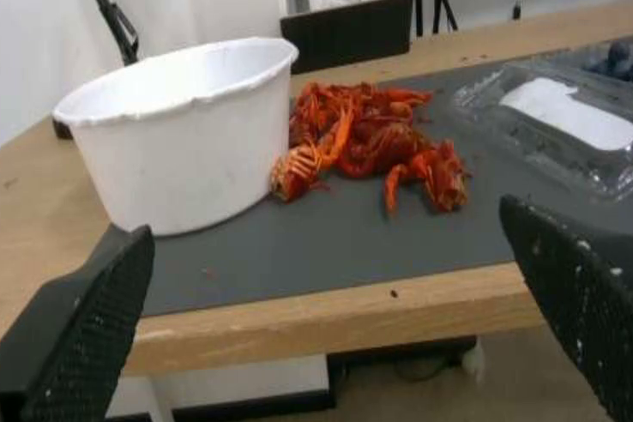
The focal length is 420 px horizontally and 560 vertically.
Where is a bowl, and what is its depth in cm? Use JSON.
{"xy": [177, 132], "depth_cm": 31.6}
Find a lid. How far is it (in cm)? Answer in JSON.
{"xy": [572, 121], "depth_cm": 34.5}
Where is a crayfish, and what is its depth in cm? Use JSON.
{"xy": [371, 137], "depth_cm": 38.4}
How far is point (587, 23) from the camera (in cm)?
69.8
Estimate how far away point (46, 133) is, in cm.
70.9
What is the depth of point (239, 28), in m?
0.816
